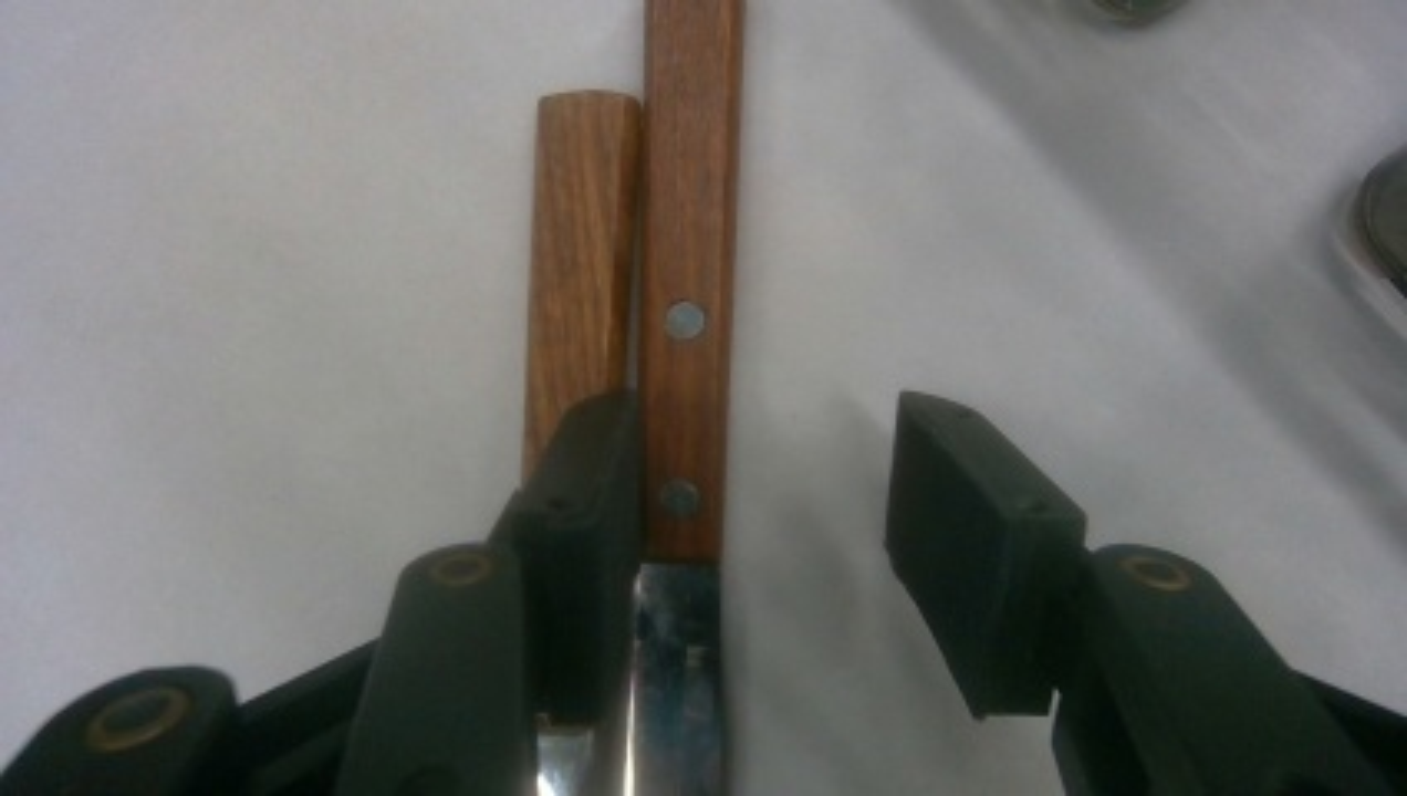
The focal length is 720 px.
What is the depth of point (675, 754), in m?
0.09
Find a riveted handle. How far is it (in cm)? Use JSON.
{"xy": [691, 250], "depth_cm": 11.0}
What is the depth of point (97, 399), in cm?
12.5
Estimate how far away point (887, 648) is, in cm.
11.3
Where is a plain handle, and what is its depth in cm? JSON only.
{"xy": [582, 233], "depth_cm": 11.1}
